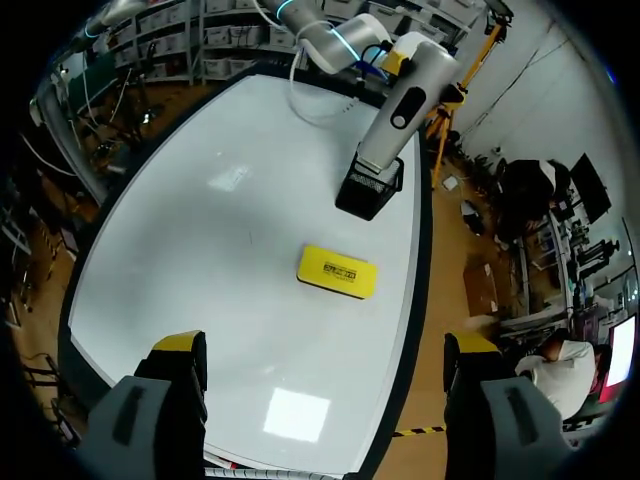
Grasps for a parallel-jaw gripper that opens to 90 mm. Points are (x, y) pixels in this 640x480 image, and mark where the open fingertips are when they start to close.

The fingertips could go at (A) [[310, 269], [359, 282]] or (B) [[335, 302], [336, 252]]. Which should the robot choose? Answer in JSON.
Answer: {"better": "B", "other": "too_narrow"}

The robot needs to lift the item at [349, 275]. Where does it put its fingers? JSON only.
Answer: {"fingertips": [[322, 247], [326, 300]]}

